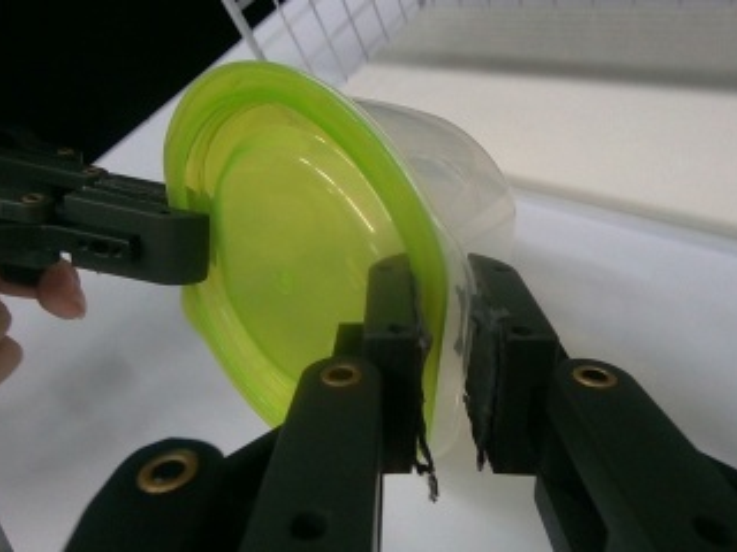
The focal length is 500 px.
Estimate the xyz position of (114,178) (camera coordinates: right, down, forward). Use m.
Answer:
(-0.084, -0.032, 0.168)

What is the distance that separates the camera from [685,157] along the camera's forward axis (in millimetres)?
214

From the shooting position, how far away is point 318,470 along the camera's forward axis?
5.4cm

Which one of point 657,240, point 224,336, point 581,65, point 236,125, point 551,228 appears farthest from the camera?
point 581,65

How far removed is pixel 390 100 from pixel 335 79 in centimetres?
9.4

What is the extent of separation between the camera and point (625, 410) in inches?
2.43

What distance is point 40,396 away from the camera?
29.4 cm

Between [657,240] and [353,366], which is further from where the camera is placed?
[657,240]

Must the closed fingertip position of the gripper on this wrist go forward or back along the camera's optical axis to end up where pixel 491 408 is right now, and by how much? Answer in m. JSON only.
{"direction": "back", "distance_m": 0.032}

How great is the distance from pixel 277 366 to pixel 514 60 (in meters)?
0.246

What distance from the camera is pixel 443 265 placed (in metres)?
0.097

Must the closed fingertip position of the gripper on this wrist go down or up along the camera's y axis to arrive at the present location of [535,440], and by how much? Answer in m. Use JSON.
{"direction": "down", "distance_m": 0.019}

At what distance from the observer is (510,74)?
296 mm

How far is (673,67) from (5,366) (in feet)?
1.126

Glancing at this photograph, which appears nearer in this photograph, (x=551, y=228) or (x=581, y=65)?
(x=551, y=228)

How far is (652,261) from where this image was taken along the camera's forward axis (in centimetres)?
20.5

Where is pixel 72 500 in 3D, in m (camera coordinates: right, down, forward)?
(-0.139, 0.105, 0.239)

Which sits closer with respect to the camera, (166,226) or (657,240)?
(166,226)

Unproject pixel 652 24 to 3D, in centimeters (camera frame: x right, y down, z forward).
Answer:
(16.2, -14.3, 27.6)

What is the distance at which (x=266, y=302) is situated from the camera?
149 millimetres

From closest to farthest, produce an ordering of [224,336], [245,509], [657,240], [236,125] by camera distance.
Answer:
[245,509], [236,125], [224,336], [657,240]

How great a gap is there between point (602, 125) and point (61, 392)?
326mm

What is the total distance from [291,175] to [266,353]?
6.3 centimetres

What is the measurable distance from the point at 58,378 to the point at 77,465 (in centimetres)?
6.8

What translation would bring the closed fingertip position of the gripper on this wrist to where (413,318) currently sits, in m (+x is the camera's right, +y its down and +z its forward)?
(-0.006, 0.000, -0.031)

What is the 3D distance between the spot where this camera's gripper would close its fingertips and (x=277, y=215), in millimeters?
49

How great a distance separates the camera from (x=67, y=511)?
23.6cm
